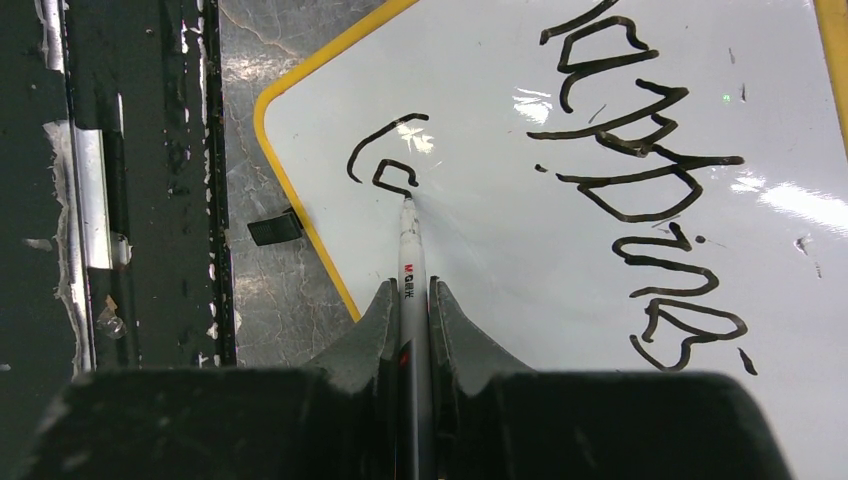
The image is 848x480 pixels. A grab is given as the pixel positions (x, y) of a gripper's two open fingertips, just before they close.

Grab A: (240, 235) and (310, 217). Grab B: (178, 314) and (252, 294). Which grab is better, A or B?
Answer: A

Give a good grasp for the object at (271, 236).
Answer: [[265, 195], [287, 258]]

